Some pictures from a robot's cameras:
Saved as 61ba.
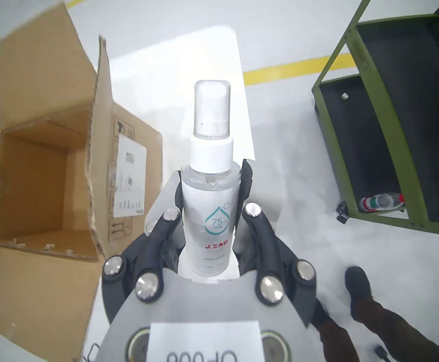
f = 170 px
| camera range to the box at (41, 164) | 0.40 meters |
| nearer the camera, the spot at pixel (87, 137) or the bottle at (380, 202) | the spot at pixel (87, 137) |
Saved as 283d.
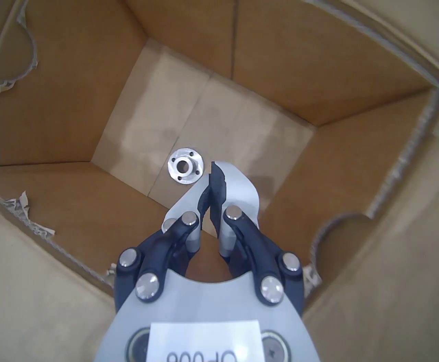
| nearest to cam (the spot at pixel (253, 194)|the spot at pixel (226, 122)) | the spot at pixel (253, 194) |
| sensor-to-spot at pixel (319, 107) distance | 0.18 meters |
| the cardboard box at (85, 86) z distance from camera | 0.20 meters |
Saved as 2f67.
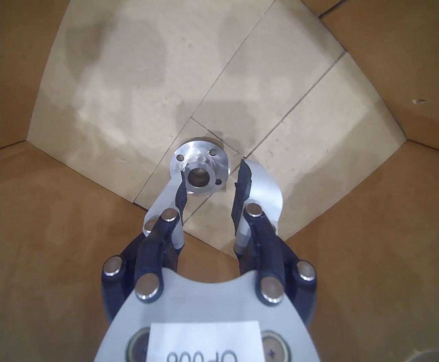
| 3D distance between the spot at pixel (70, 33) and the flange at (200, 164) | 0.14 meters |
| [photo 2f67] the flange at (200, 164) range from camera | 0.14 meters |
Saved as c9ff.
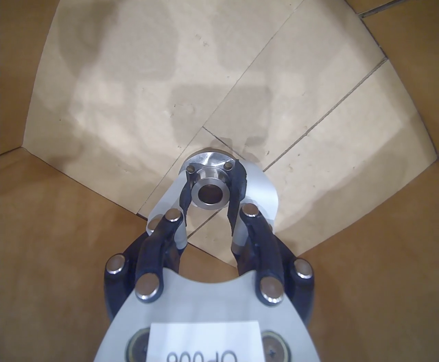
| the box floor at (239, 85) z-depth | 0.11 meters |
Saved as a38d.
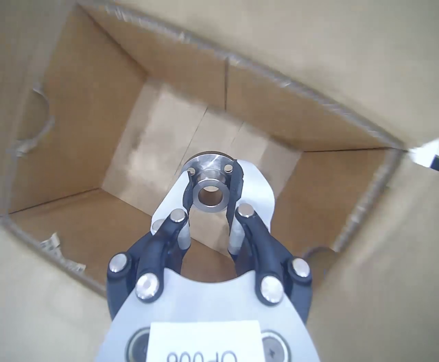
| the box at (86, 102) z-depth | 0.20 meters |
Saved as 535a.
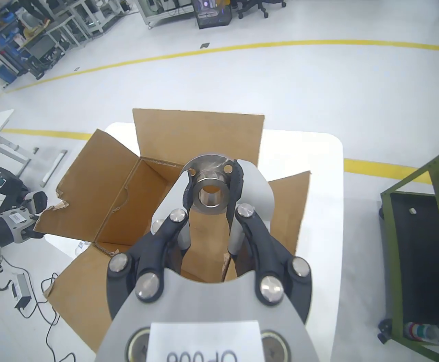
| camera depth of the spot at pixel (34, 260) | 1.29 meters |
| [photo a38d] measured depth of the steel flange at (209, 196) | 0.14 meters |
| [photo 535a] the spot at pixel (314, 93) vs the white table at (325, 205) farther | the spot at pixel (314, 93) |
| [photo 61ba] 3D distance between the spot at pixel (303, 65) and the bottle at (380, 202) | 0.85 meters |
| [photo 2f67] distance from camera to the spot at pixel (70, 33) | 0.11 meters |
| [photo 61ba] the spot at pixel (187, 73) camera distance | 0.40 meters |
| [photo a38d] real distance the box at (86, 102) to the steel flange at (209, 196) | 0.20 meters |
